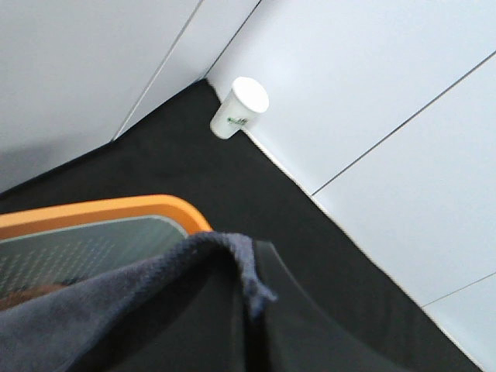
> how long the paper cup at <246, 100> in real life
(Unit: m) Reply in plain English.
Maybe 0.141 m.
> What does the paper cup at <246, 100> measure across? (Unit: m) Reply in plain English.
0.073 m
